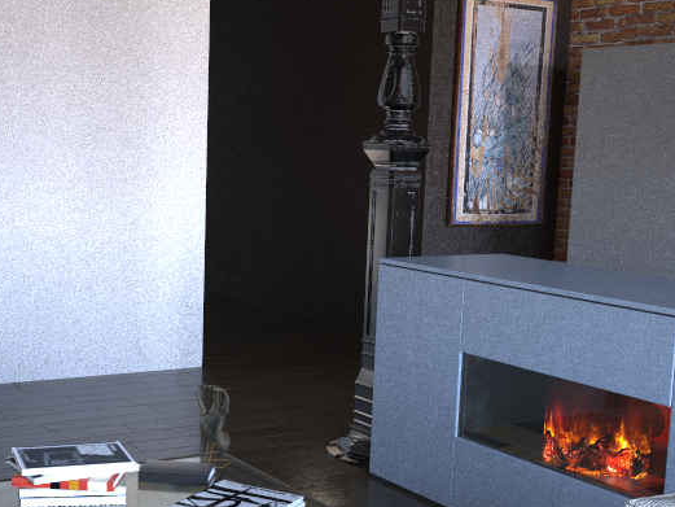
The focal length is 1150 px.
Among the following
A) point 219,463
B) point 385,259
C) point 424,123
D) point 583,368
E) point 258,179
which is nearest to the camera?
point 219,463

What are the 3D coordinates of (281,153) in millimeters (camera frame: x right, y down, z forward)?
(-411, -726, 8459)

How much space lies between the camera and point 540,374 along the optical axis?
12.0ft

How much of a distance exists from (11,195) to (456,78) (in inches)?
113

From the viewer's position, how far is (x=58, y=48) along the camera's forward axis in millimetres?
5711

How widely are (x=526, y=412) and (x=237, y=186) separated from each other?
5586 millimetres

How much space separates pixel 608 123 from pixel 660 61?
17.7 inches

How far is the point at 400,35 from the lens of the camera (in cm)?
451

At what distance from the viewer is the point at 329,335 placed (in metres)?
7.57

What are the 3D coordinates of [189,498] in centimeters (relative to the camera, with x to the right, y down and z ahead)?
(-34, 57, 261)

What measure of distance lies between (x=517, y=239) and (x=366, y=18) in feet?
5.67

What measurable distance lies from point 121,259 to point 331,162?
2.31m

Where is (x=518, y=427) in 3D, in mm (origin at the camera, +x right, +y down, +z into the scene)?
(583, 561, 3731)

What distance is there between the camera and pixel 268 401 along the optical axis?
557 cm

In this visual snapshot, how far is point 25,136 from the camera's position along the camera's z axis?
565 cm

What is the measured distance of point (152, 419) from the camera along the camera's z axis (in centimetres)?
511

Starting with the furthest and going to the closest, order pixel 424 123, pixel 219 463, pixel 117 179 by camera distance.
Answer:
1. pixel 424 123
2. pixel 117 179
3. pixel 219 463

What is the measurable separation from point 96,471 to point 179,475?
0.26 metres

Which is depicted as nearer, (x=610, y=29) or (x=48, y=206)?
(x=48, y=206)

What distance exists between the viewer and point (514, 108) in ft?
24.2

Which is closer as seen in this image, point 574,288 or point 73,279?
point 574,288

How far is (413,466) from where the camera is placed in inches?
164
